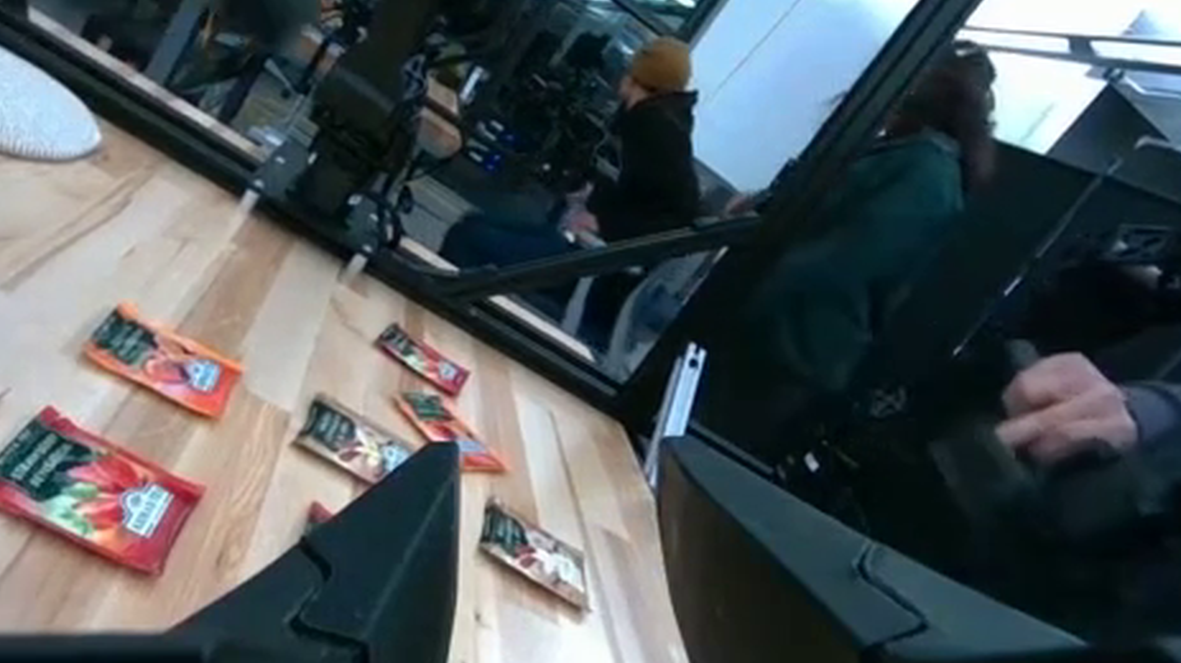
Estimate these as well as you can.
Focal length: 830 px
### Give the true size of the red sachet at (62, 478) along its longest axis.
7.4 cm.

### For this image, determine the depth of the red sachet at (62, 478).
32.6 cm.

